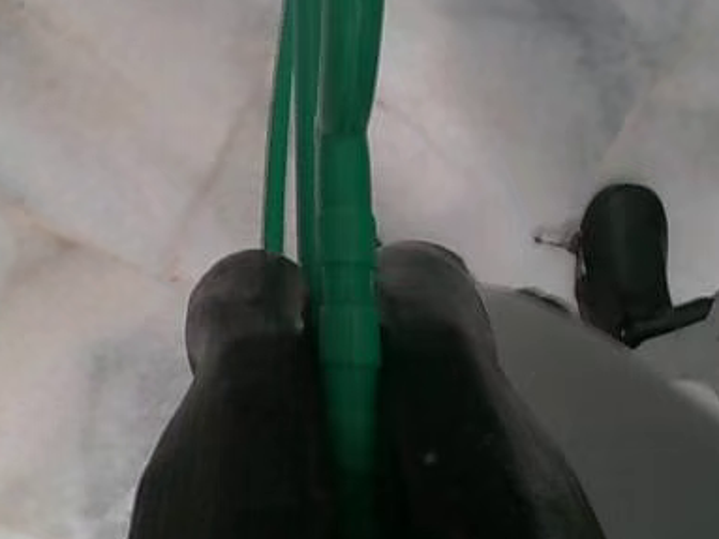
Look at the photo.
What's the camera's distance to the surface at (x=460, y=154)? Tell me briefly. Answer: I'd say 608mm.
Tell me how far it is between the surface at (x=222, y=87) and the surface at (x=577, y=511). Tell me briefly. Answer: Around 550mm, point to point.
The surface at (x=222, y=87) is further than the surface at (x=577, y=511) by how much? Tell me briefly. Answer: Looks like 512mm.
